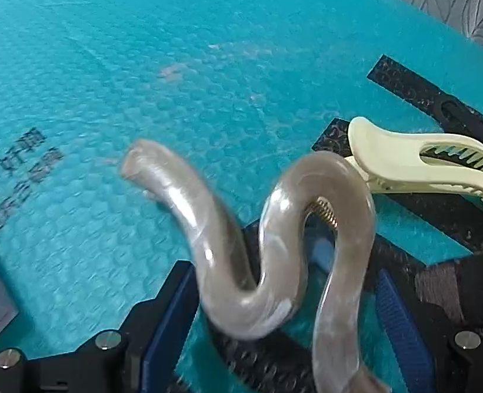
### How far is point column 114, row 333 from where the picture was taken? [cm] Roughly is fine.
8 cm

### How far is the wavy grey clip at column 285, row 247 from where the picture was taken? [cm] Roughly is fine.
10 cm

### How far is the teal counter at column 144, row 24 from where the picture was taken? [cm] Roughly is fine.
20 cm

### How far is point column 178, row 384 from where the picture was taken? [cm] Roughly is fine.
12 cm

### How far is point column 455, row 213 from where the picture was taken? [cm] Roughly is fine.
15 cm

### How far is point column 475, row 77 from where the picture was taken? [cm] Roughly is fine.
18 cm

